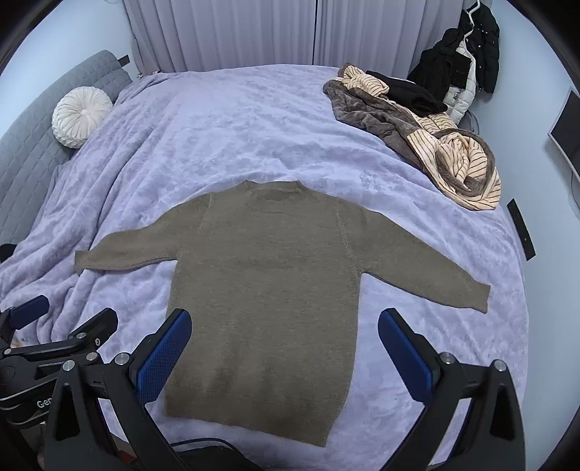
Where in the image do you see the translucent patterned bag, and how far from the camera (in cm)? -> I'd need a view that shows the translucent patterned bag, and this one doesn't.
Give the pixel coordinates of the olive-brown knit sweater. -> (268, 283)
